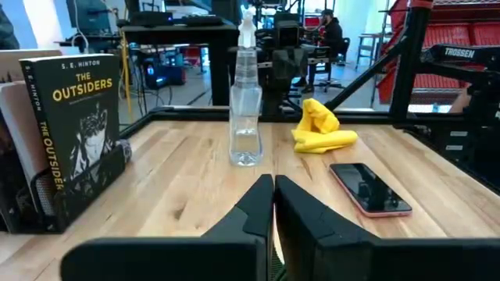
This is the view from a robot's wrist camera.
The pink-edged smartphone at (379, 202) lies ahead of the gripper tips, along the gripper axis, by 23.0 centimetres.
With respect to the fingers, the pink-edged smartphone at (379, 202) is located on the right.
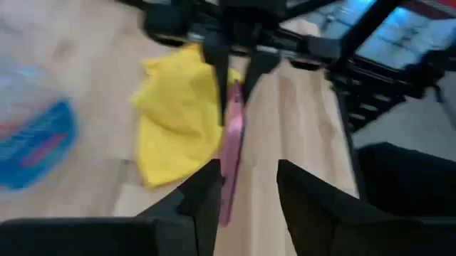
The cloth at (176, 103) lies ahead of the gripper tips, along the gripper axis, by 21.8 centimetres.
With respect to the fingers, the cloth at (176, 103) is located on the left.
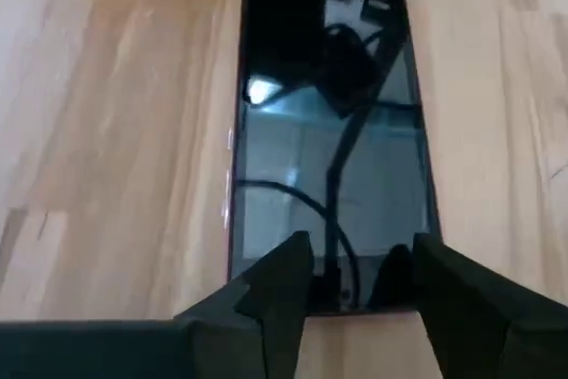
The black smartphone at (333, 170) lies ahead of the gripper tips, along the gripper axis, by 2.3 centimetres.
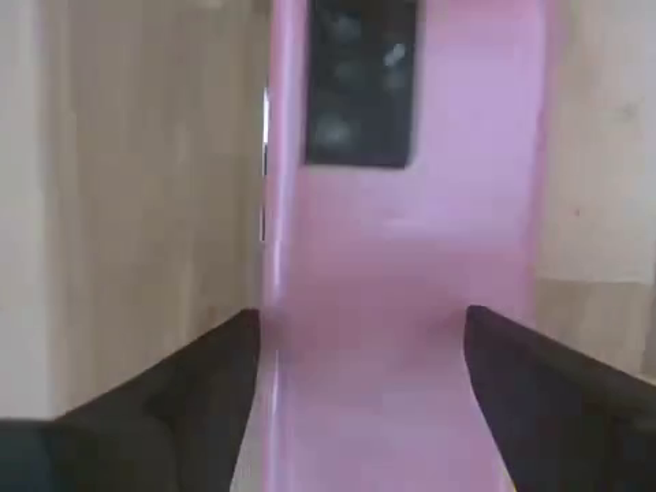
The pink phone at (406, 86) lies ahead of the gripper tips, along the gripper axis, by 1.2 centimetres.
